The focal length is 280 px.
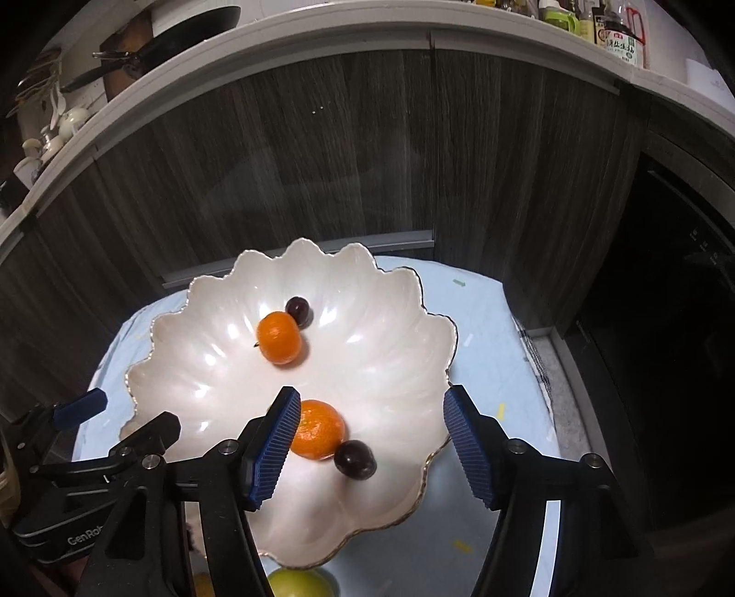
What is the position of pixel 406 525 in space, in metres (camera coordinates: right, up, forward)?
(0.025, -0.149, 0.162)

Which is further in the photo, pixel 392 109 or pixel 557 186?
pixel 557 186

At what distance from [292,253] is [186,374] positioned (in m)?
0.168

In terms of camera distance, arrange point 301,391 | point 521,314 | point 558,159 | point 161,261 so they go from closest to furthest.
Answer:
point 301,391 → point 558,159 → point 161,261 → point 521,314

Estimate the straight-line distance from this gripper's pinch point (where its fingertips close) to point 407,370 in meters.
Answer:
0.096

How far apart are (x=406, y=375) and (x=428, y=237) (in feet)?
1.080

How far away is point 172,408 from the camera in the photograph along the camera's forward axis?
8.26 inches

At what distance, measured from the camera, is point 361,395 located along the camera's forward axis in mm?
233

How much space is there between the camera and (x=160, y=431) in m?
0.110

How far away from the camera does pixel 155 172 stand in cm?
32.6

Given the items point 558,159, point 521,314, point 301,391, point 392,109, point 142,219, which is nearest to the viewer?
point 301,391

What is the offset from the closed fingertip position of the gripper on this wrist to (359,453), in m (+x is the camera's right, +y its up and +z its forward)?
(-0.010, -0.056, 0.047)

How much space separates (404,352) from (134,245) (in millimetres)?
581

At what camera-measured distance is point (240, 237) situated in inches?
17.92

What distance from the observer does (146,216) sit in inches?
15.07

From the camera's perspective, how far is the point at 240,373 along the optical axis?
0.257 meters

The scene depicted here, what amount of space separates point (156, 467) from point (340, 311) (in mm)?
224

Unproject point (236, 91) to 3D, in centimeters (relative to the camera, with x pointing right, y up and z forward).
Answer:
(-18.5, 30.9, 26.4)

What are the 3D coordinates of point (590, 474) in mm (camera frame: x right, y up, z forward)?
(66, -47, 56)

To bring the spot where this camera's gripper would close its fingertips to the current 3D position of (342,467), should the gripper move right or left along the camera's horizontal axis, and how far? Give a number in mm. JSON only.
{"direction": "left", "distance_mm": 21}

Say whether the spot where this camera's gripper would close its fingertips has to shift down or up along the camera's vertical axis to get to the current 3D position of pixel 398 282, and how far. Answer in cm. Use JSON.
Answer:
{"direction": "up", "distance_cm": 6.5}

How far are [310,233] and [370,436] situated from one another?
0.364m

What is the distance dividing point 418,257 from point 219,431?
42.5cm

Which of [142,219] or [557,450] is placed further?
[142,219]

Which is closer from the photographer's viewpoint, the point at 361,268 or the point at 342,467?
the point at 342,467

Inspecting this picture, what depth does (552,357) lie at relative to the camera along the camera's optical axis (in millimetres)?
749

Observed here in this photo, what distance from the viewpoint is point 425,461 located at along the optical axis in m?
0.147
